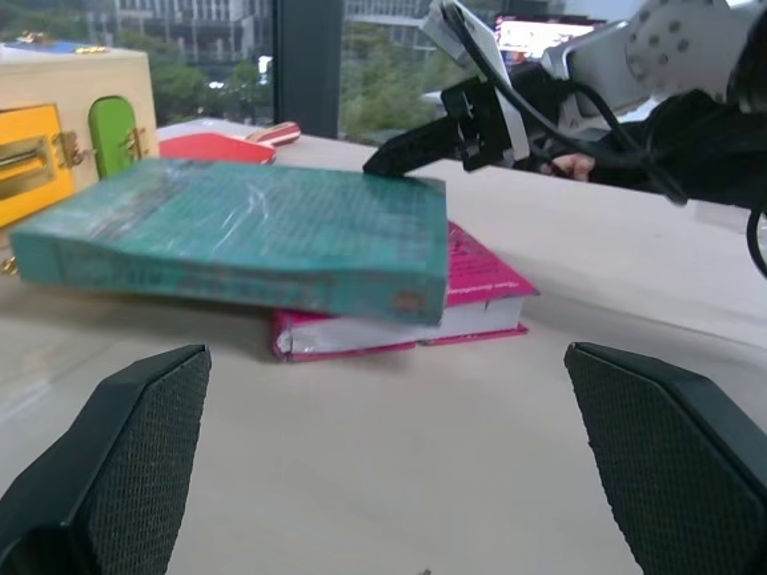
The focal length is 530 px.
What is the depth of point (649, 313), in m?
0.353
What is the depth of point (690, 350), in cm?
31.5
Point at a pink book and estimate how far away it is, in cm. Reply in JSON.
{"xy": [488, 293], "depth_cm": 30.3}
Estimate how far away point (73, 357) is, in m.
0.276
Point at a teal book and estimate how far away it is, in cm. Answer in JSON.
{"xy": [336, 242], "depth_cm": 29.8}
